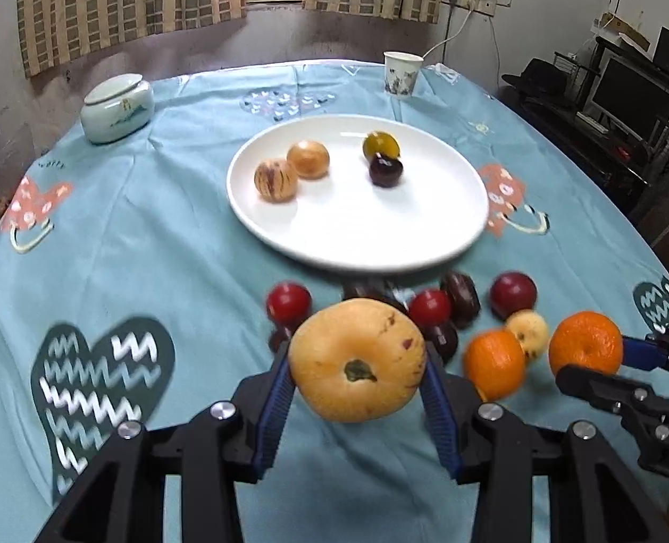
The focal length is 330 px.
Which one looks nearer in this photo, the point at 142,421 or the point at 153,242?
the point at 142,421

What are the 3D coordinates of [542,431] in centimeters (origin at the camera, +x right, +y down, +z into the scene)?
(5.5, 4.4, 6.7)

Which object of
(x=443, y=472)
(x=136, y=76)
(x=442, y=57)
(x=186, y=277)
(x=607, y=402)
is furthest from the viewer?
(x=442, y=57)

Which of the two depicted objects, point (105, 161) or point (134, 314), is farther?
point (105, 161)

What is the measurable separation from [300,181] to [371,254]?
0.388 feet

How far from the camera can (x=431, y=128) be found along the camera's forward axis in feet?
1.460

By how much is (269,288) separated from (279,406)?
16.3 centimetres

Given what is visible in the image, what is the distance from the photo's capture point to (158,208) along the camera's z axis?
30.4 cm

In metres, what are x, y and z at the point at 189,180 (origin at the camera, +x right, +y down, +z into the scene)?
(-0.164, -0.101, 0.333)

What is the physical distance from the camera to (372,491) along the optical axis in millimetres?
157

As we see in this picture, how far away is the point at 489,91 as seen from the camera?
117.3 cm

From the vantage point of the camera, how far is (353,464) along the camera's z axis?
168 millimetres

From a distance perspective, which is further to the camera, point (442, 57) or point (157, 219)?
point (442, 57)

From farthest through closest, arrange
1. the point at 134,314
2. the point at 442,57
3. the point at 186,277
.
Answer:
the point at 442,57
the point at 186,277
the point at 134,314

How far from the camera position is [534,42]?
0.972 meters

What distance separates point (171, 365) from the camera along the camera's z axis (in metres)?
0.202

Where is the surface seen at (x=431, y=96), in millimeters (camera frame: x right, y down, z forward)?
(186, -343, 554)

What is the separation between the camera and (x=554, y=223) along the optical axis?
0.325 metres

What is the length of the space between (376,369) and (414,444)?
11.5 centimetres

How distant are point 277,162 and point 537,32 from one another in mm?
1476

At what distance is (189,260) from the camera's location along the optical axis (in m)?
0.262

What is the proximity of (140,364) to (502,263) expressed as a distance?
319 millimetres

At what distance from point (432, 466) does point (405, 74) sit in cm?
57.5
